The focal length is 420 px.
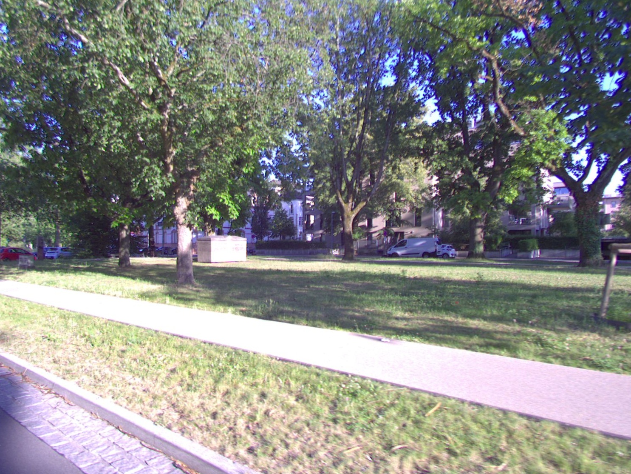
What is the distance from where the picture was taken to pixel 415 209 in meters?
52.2

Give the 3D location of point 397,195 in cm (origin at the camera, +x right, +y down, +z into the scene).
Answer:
(920, -456, 4888)

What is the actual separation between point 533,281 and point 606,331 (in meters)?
7.77

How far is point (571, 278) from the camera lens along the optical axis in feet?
45.2

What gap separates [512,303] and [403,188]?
134 feet

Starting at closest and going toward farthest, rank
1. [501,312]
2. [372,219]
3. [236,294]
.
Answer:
[501,312]
[236,294]
[372,219]

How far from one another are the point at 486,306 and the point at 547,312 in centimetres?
92

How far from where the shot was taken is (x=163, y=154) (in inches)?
459

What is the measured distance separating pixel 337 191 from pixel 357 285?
598 inches

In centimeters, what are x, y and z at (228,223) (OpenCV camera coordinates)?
(-696, -107, 3325)

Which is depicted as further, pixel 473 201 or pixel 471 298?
pixel 473 201

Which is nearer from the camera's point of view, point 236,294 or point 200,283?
point 236,294

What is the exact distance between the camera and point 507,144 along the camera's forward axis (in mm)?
32921

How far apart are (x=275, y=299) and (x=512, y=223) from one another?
5037cm

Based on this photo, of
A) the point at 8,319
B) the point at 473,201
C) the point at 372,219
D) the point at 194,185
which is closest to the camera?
the point at 8,319

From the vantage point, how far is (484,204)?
2867cm

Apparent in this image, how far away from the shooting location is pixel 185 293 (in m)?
10.5

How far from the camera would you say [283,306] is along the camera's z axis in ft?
27.2

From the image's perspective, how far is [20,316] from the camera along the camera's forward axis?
7897mm

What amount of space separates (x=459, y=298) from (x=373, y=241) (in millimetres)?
42770

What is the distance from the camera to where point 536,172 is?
19.6 metres

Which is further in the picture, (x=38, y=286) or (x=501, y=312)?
(x=38, y=286)

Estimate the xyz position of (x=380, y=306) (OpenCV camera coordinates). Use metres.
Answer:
(1.18, 1.25, 7.94)
